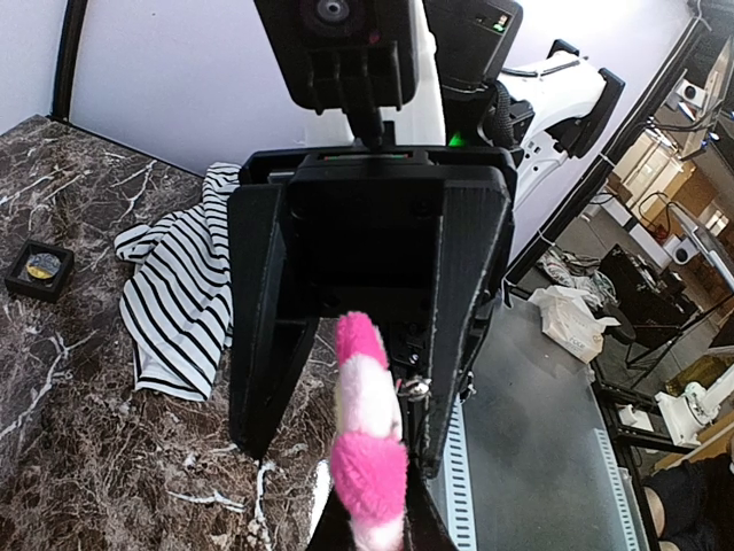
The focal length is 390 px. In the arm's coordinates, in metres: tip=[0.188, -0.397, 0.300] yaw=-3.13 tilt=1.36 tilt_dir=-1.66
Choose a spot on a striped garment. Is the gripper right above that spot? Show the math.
Striped garment: pixel (177, 297)
Spot straight below the gripper: (372, 482)
Offset right in the picture ≈ -0.124 m
Offset up in the picture ≈ 0.271 m
Picture right, in the arm's axes = (cos(yaw), sin(yaw)) = (cos(-3.13), sin(-3.13)) = (-1.000, -0.012)
Picture up, in the arm's axes = (-sin(yaw), cos(yaw)) = (0.012, -1.000)
Move = offset right * picture right + offset up * picture up = -0.124 * (-1.000, -0.012) + 0.271 * (0.012, -1.000) = (0.127, -0.270) m
Goal = tip + move = (0.188, -0.397) + (0.127, -0.270) = (0.315, -0.667) m
Length of the move = sqrt(0.127^2 + (-0.270)^2) = 0.298 m
Lined up (within 0.02 m)? 0.298 >= 0.02, so no
